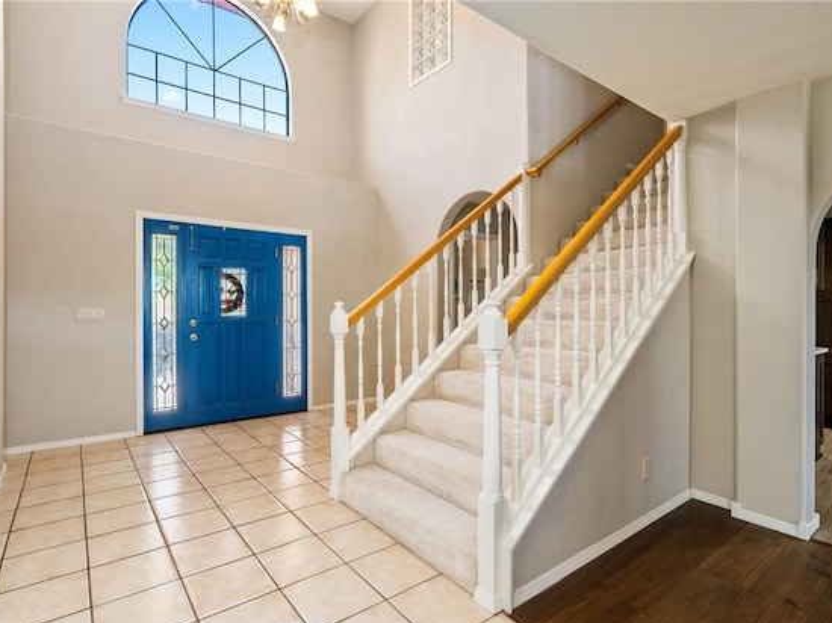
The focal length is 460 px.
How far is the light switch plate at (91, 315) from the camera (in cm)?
418.9
